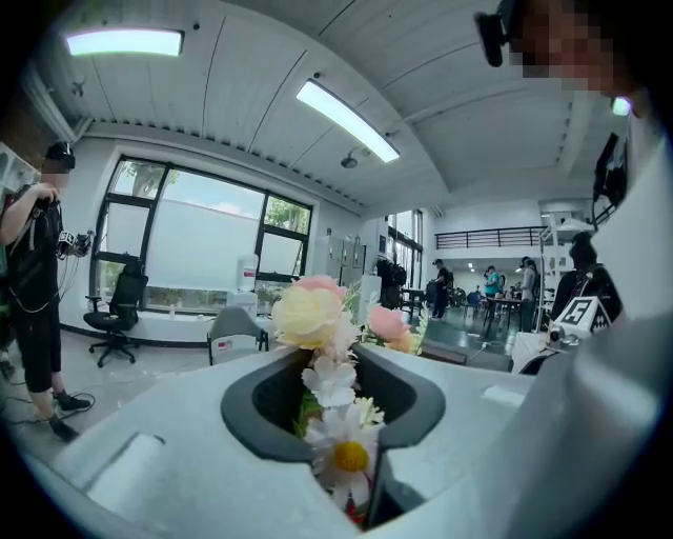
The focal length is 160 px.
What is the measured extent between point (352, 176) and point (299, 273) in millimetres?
2018

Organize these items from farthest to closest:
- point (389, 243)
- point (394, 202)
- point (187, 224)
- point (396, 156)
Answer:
point (389, 243) > point (394, 202) > point (187, 224) > point (396, 156)

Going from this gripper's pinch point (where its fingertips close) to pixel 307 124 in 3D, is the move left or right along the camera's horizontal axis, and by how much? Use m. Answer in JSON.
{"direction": "left", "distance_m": 0.294}

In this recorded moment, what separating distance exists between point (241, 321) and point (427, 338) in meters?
2.875

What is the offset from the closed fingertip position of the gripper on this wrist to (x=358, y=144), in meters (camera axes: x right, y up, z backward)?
(0.331, 1.647, -1.644)

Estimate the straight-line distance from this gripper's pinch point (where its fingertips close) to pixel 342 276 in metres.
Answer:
2.582

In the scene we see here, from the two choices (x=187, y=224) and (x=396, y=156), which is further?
(x=187, y=224)

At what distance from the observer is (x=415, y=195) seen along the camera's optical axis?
259.2cm

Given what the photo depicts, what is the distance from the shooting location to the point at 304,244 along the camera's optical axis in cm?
306.1

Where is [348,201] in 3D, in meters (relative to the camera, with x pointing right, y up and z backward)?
(0.356, 1.411, -3.255)

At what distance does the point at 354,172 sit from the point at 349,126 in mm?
1254

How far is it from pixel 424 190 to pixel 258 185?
2913 millimetres

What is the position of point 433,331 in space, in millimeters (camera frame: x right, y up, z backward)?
(2098, -1317, -2826)

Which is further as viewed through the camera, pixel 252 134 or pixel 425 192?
pixel 425 192

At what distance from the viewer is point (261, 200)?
2526 millimetres

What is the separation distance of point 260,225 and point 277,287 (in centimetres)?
112.4

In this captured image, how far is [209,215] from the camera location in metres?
2.030

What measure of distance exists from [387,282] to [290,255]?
215.4cm

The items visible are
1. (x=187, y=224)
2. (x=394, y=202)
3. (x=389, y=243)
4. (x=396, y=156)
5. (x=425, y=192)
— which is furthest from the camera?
(x=389, y=243)

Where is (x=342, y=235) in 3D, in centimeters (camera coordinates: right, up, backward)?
(21.3, 66.7, -325.8)

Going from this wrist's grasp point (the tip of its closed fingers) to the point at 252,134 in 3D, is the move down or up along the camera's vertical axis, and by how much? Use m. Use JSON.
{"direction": "up", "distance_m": 1.796}

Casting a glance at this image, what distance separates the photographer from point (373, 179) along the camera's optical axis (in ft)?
8.154

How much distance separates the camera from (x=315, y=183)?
2720 mm

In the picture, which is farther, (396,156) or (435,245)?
(435,245)

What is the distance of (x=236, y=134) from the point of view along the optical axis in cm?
155.3

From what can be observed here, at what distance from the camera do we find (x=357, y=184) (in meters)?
2.714

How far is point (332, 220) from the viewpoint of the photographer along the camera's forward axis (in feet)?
10.219
